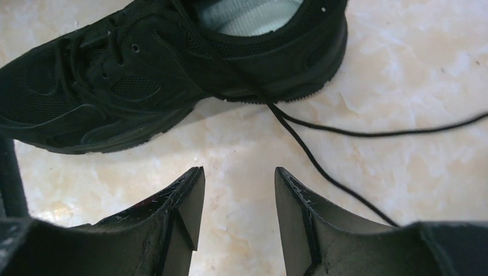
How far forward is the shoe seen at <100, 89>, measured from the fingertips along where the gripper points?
4.6 cm

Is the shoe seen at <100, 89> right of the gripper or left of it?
left

